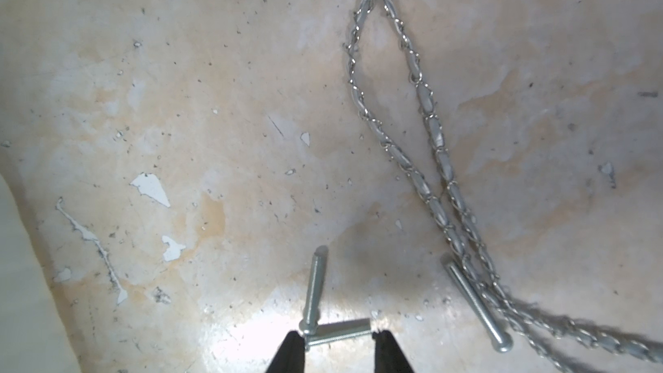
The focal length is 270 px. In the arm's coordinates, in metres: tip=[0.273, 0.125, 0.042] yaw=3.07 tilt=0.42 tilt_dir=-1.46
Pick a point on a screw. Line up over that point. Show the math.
Screw: pixel (499, 337)
Spot straight below the gripper: (329, 305)
Offset right in the picture ≈ 0.074 m
Offset up in the picture ≈ -0.009 m
Picture right, in the arm's axes = (cos(yaw), sin(yaw)) = (cos(3.07), sin(3.07)) = (-0.997, 0.072)
Picture up, in the arm's axes = (-sin(yaw), cos(yaw)) = (-0.072, -0.997)
Move = offset right * picture right + offset up * picture up = 0.074 * (-0.997, 0.072) + (-0.009) * (-0.072, -0.997) = (-0.073, 0.014) m
New position = tip + move = (0.273, 0.125) + (-0.073, 0.014) = (0.200, 0.139) m
Distance to move = sqrt((-0.073)^2 + 0.014^2) = 0.074 m
Lined up to begin with (within 0.02 m)? 0.074 >= 0.02, so no
